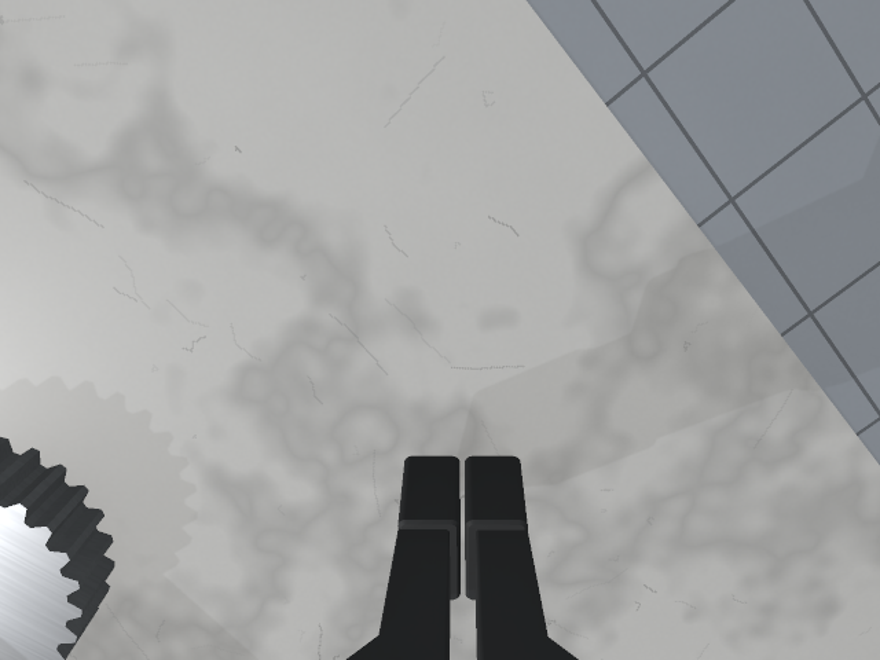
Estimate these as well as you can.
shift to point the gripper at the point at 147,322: 0.05 meters to the left; 0.03 meters up.
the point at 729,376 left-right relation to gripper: Right.
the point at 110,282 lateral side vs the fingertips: Left.
